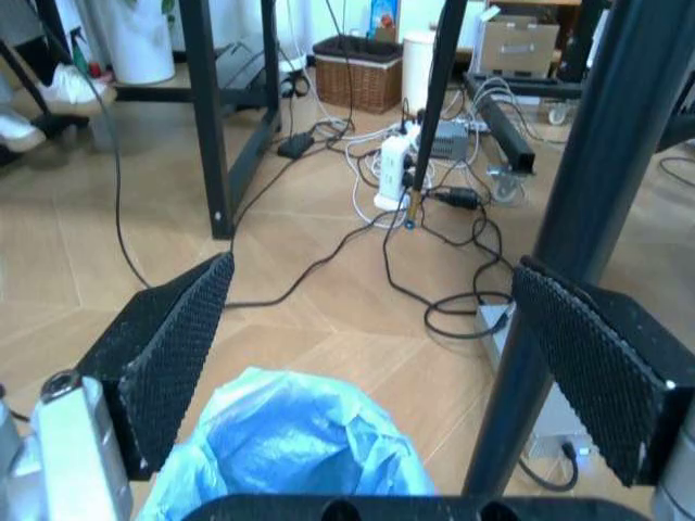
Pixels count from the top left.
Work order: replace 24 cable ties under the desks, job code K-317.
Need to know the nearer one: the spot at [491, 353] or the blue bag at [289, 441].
the blue bag at [289, 441]
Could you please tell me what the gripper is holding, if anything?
It isn't holding anything.
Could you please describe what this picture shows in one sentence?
A robot gripper's two dark, textured fingers are open above a wood-look floor with a blue plastic bag, black metal furniture legs, tangled cables, a power strip and a wicker basket in view.
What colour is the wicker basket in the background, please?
Brown
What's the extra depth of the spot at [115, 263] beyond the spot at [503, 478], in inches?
approx. 23.2 inches
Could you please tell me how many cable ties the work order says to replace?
24 cable ties
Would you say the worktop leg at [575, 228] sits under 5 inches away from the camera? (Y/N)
N
